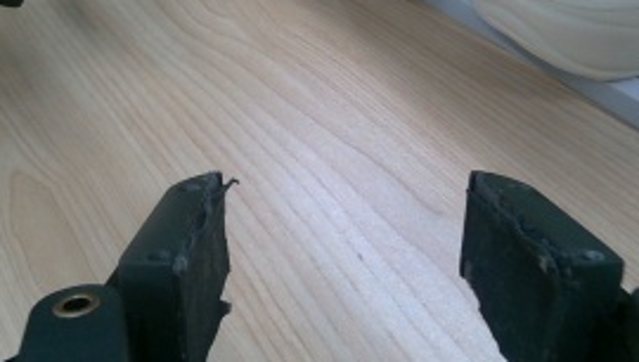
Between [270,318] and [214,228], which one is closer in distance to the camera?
[214,228]

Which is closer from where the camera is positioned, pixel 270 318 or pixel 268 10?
pixel 270 318

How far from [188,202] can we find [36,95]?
22.1 cm

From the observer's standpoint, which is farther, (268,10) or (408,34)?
(268,10)

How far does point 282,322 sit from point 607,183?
5.11 inches

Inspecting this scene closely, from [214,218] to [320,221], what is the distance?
114 mm

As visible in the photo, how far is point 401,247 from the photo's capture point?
7.54 inches

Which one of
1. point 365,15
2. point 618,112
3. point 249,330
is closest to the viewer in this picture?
point 249,330

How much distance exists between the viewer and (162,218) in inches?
3.21

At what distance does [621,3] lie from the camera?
170 mm

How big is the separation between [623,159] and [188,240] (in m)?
0.181

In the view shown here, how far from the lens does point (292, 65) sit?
246mm

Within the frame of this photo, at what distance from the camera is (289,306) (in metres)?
0.186

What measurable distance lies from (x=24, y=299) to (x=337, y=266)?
128mm

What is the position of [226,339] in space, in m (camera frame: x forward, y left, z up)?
(0.184, 0.034, -0.057)

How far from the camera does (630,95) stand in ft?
0.643

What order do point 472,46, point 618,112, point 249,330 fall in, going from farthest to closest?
point 472,46 → point 618,112 → point 249,330

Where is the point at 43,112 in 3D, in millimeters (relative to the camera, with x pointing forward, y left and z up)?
(256, 140, 35)

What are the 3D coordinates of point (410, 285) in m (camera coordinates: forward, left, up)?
(0.184, -0.032, -0.037)

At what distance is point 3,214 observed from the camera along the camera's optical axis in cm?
22.7

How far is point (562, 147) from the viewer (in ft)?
0.666

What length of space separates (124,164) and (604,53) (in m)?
0.199

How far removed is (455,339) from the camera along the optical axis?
0.566 feet
